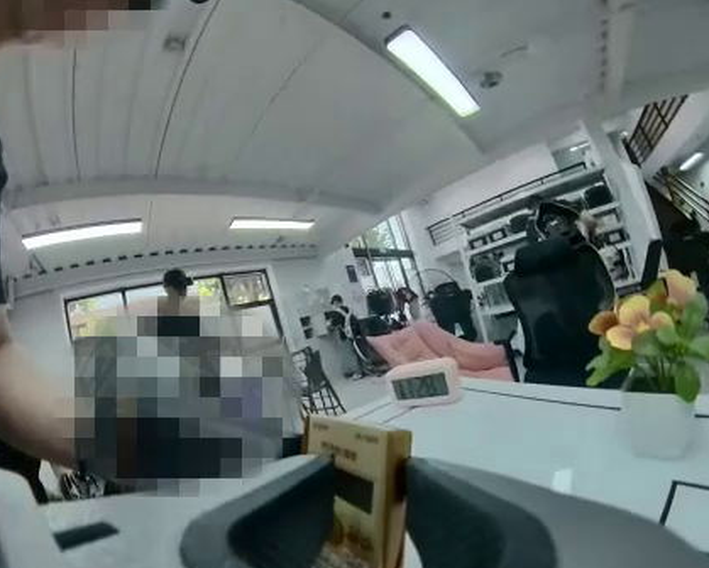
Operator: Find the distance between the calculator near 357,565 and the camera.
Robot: Estimated at 0.07m.
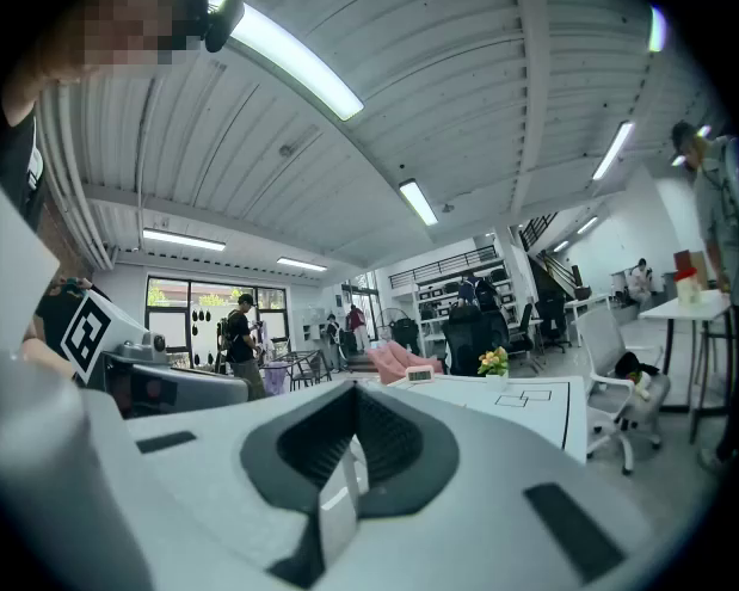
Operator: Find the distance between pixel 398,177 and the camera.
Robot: Estimated at 2.12m.
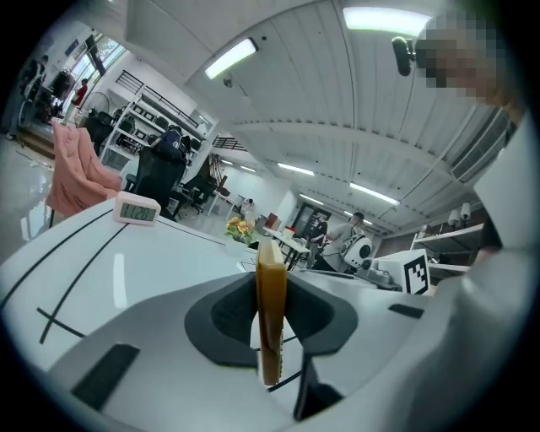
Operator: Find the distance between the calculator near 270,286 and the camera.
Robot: Estimated at 0.08m.
